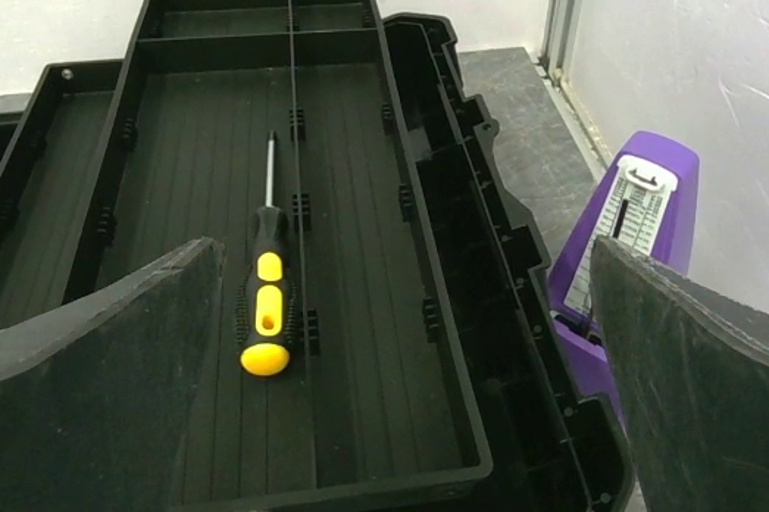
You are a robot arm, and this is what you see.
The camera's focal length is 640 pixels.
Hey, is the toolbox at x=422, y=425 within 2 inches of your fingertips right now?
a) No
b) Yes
a
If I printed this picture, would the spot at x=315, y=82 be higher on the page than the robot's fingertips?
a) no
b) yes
b
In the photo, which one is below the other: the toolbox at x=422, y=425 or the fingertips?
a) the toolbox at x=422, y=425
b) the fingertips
a
